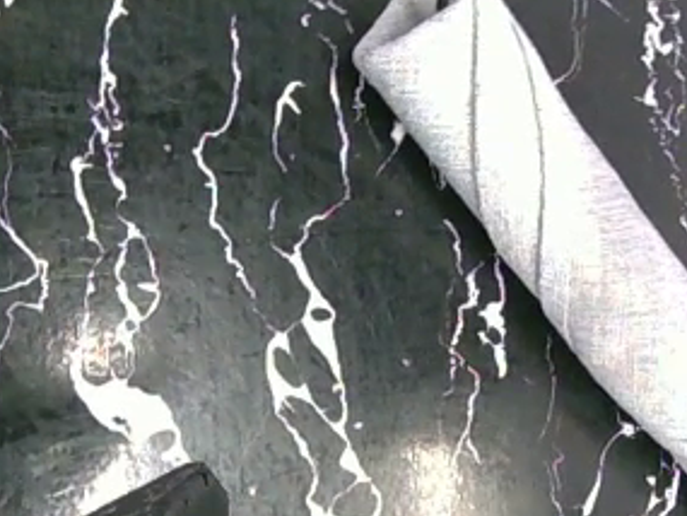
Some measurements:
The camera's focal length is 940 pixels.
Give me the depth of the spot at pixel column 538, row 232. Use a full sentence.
The spot at pixel column 538, row 232 lies at roughly 30.4cm from the camera.
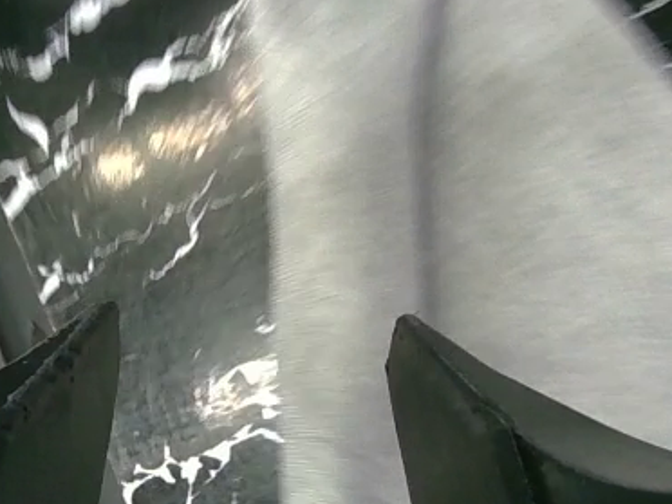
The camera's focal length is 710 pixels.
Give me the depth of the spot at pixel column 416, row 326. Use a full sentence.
The spot at pixel column 416, row 326 lies at roughly 13.5cm from the camera.
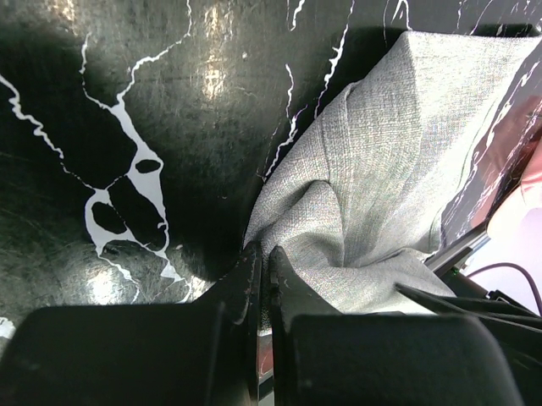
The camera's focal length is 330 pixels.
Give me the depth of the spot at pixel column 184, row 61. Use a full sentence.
The spot at pixel column 184, row 61 lies at roughly 8.8cm from the camera.
